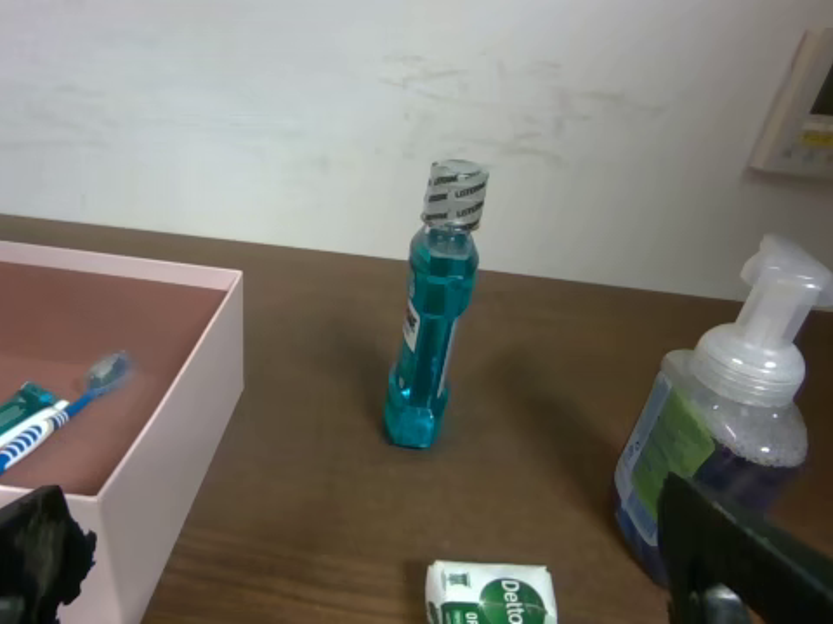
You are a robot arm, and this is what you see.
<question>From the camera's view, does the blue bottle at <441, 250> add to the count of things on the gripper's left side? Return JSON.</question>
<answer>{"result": "no"}</answer>
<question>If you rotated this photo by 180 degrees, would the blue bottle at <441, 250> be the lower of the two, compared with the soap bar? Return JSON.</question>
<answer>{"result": "yes"}</answer>
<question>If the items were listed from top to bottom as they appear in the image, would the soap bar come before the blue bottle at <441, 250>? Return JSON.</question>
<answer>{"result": "no"}</answer>
